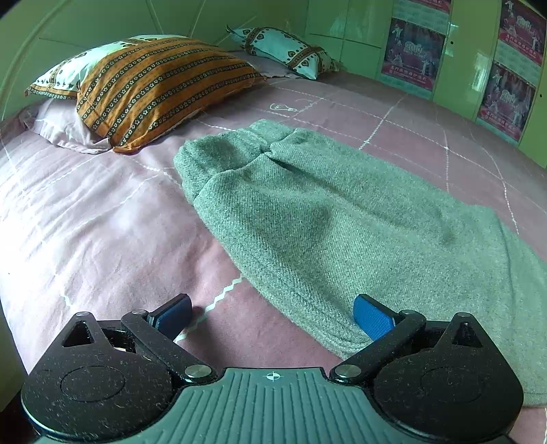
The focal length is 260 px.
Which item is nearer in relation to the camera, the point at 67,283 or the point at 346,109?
the point at 67,283

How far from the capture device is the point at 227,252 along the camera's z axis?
16.7 centimetres

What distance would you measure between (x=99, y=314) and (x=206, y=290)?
0.074 meters

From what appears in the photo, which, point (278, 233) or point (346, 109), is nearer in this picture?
point (278, 233)

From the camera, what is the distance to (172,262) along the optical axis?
0.168 metres

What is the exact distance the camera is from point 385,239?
0.188 metres

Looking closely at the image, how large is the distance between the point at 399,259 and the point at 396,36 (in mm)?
1796

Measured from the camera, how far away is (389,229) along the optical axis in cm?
19.6

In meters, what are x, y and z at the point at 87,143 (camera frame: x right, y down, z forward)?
(-0.287, -0.144, 0.302)

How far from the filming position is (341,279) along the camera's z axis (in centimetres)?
16.0

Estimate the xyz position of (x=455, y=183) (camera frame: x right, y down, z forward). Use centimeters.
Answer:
(28.5, -8.1, 31.7)

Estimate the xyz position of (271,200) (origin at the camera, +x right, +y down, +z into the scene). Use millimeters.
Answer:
(0, -25, 181)

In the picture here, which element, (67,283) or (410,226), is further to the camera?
(410,226)

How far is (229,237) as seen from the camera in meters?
0.163

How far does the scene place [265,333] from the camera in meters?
0.140

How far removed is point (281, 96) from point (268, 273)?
18.98 inches

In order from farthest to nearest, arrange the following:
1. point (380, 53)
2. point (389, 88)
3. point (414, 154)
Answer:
point (380, 53), point (389, 88), point (414, 154)

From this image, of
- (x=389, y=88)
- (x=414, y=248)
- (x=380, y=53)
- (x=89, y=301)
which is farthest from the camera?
(x=380, y=53)

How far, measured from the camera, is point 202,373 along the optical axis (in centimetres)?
6.1

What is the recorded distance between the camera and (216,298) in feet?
0.503

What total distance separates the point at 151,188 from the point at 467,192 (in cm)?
42.7

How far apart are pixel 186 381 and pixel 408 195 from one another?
0.240m

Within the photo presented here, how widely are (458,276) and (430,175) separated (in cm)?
20.9
